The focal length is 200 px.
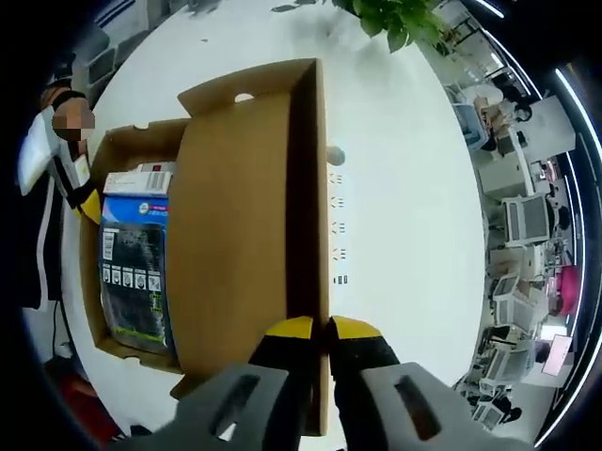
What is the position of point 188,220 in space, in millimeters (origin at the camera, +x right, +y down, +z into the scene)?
(-114, -8, 154)

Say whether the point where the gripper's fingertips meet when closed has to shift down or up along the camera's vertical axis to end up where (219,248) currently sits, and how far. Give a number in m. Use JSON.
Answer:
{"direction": "up", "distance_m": 0.039}

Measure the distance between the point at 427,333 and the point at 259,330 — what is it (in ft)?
1.397

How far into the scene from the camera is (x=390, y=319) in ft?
1.107

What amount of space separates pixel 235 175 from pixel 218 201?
2.6cm

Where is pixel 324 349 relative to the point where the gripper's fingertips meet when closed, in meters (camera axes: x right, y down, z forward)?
(-0.005, 0.015, -0.028)

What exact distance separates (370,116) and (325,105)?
109 millimetres

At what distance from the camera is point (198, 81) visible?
0.864 feet

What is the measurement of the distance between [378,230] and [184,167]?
12.44 inches

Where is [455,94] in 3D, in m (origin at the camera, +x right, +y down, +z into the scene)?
(1.356, -1.290, 1.192)

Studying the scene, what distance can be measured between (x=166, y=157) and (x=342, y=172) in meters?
0.292

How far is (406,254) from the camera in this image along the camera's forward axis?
1.198 feet

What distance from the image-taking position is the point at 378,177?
0.364 metres

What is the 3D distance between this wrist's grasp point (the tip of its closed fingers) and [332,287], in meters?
0.183

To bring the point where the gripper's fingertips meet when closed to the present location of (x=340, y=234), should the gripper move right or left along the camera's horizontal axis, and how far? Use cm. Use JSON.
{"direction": "right", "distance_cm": 3.3}

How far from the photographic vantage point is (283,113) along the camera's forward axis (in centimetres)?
16.1

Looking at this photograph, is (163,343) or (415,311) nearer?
(163,343)

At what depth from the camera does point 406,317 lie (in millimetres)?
351

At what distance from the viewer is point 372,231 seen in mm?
342

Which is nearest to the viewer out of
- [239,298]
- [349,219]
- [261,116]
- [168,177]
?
[239,298]

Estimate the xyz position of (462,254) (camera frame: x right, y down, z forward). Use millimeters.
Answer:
(417, 71, 442)

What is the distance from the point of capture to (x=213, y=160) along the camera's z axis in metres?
0.159

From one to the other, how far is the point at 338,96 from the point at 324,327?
1.427ft

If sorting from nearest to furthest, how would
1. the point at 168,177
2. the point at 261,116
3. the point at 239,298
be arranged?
the point at 239,298
the point at 261,116
the point at 168,177

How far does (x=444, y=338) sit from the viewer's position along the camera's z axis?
1.287 ft

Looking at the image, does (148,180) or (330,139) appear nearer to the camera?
(148,180)
